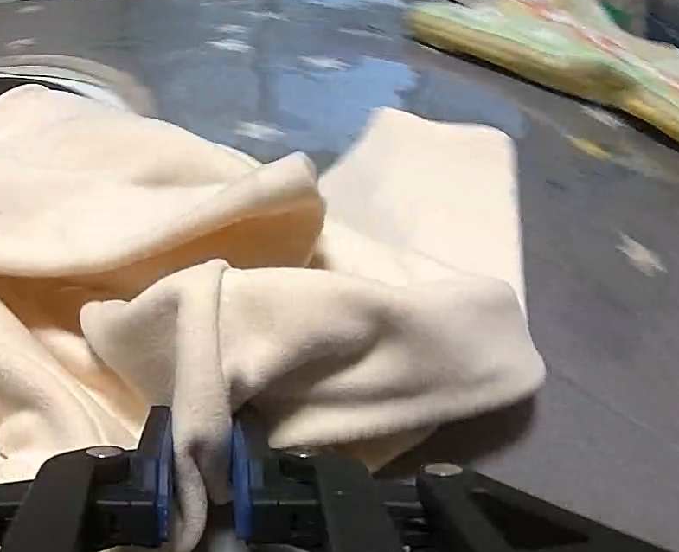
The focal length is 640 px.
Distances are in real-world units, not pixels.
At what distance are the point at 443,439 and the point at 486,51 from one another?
0.347 m

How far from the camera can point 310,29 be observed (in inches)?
19.40

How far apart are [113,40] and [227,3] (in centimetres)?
13.4

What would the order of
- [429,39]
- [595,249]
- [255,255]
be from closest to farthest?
1. [255,255]
2. [595,249]
3. [429,39]

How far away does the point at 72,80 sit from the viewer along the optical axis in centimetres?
39.4

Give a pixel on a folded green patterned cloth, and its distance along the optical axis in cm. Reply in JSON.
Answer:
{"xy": [624, 64], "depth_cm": 40.7}

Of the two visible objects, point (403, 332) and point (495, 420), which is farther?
point (495, 420)

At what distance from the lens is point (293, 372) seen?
0.465ft

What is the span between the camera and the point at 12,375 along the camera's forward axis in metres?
0.142

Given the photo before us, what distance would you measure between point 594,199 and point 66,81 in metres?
0.336

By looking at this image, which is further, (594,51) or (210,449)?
(594,51)

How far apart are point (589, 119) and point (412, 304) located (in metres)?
0.315

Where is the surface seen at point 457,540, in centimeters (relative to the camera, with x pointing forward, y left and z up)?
(7.5, -1.6, -3.2)

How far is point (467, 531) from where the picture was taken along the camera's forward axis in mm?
74

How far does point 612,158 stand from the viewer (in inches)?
14.22

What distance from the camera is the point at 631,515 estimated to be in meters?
0.176

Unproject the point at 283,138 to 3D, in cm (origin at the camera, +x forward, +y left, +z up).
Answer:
(34.0, 2.9, 7.4)

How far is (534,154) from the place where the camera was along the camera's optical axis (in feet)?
1.156
